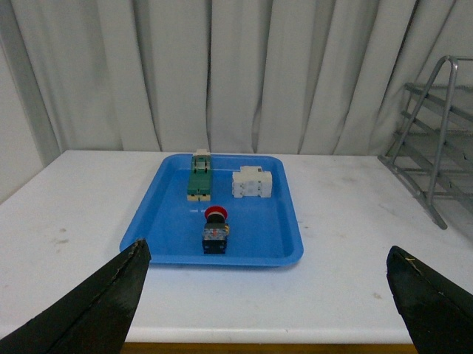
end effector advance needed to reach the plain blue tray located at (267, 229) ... 13 inches
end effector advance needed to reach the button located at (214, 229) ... 11 inches
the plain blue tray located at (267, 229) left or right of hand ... Right
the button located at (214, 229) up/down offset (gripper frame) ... 9 inches down
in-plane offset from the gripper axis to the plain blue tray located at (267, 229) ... 2 inches right and 10 inches down
